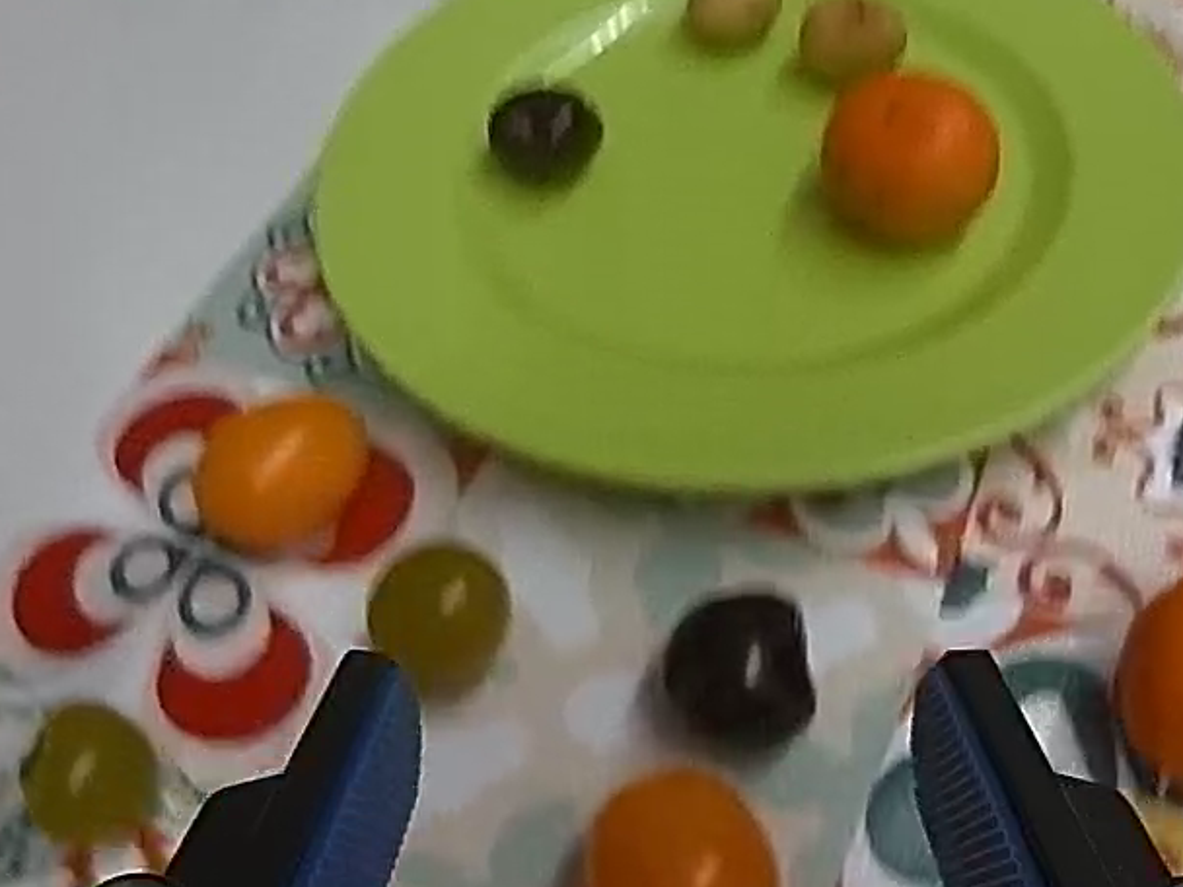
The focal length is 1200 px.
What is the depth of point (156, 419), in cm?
27.1
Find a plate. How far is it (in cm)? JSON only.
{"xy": [674, 318], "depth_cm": 26.6}
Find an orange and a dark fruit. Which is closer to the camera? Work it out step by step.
Orange: pixel (913, 150), depth ≈ 25.4 cm
Dark fruit: pixel (740, 650), depth ≈ 19.4 cm
Compare the depths: 19.4 < 25.4
Closer to the camera: dark fruit
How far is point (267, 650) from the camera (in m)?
0.227
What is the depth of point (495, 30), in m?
0.332
